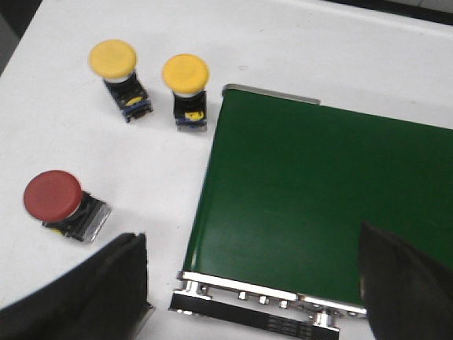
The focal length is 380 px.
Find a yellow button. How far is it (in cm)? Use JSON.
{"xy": [112, 58], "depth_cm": 31.1}
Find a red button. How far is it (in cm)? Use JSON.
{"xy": [53, 194], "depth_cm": 26.7}
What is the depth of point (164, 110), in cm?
38.2
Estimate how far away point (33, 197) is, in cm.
26.5
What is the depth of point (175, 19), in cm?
42.8
